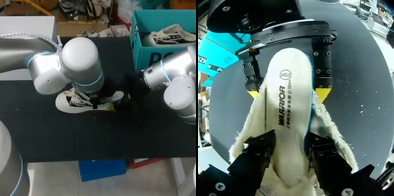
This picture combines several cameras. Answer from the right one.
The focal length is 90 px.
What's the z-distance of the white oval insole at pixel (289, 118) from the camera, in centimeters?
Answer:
Around 10.7 centimeters.
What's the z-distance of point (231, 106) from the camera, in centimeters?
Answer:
Around 19.3 centimeters.
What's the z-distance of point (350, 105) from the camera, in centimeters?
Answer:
Around 11.8 centimeters.
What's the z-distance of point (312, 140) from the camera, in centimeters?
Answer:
Around 8.1 centimeters.
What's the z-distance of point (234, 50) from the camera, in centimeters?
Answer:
Around 17.7 centimeters.
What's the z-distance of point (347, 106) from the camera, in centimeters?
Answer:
Around 12.0 centimeters.
